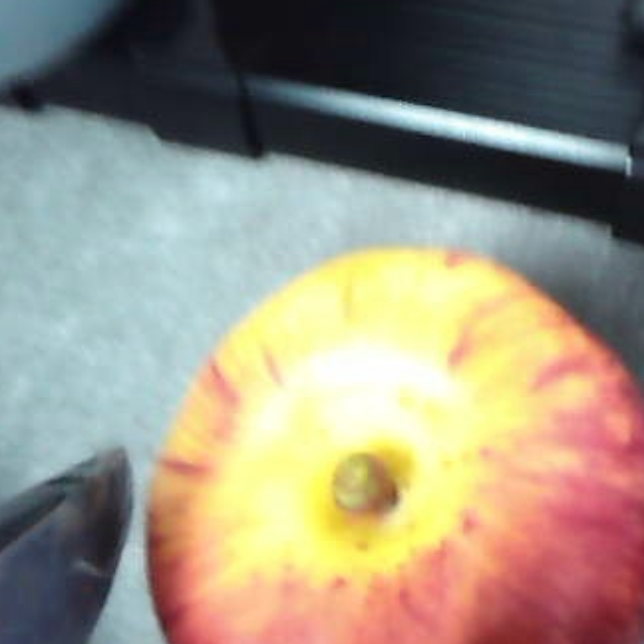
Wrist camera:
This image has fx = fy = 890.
To line the gripper up with the apple at (412, 499), it needs to move 4mm to the left.
